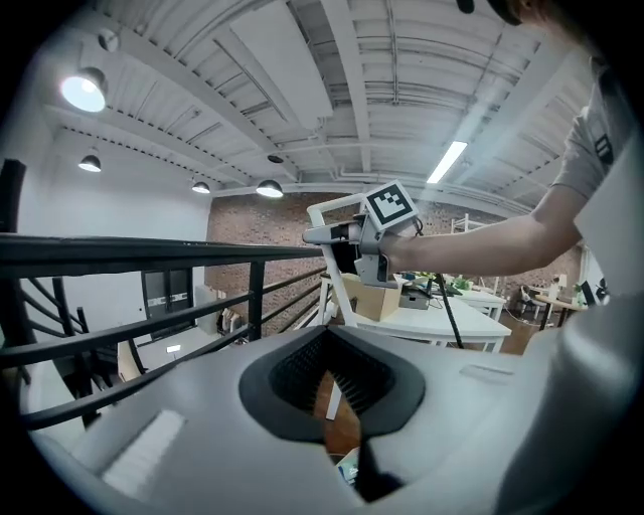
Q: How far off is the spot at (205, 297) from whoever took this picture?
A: 4.78 m
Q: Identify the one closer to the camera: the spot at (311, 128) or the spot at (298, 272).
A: the spot at (311, 128)
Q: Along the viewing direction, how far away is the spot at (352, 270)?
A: 0.29 m
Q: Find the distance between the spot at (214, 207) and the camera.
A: 5.09 m
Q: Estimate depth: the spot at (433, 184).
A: 2.68 m
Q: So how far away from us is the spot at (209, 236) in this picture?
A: 5.14 m
